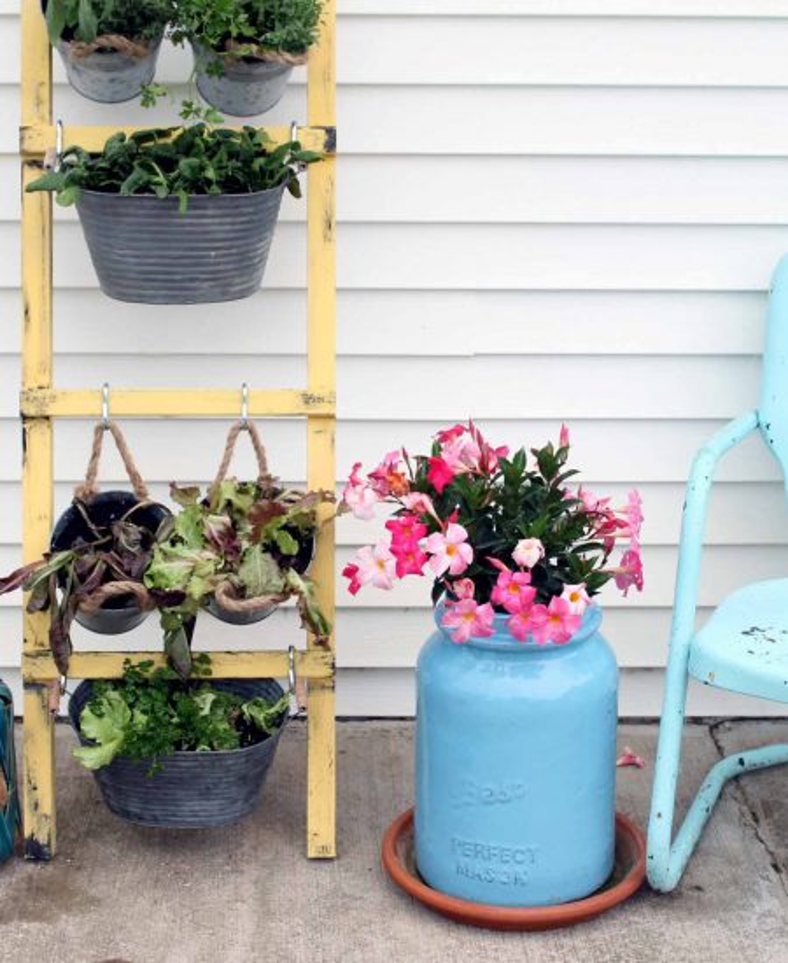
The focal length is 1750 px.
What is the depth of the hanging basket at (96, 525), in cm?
290.6
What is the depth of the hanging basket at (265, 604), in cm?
277.0
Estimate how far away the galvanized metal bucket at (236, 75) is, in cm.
284.6
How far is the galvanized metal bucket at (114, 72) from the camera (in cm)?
280.9
